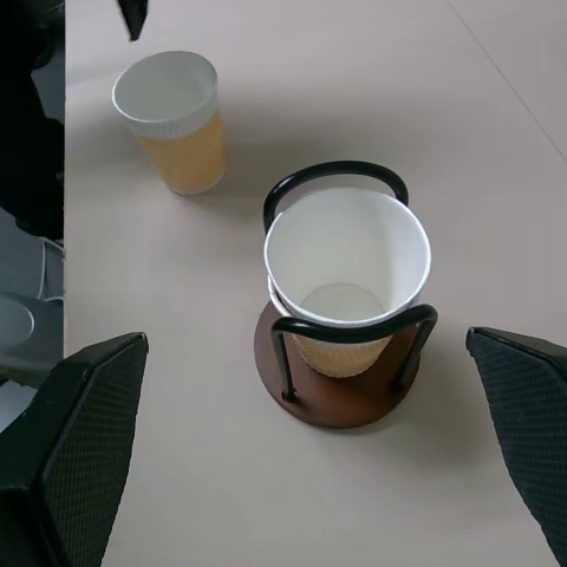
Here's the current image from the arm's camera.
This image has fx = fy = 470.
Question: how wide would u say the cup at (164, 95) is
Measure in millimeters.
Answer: 66 mm.

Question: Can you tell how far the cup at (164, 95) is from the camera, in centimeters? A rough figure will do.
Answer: 36 cm.

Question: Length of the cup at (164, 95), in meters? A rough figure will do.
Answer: 0.10 m.

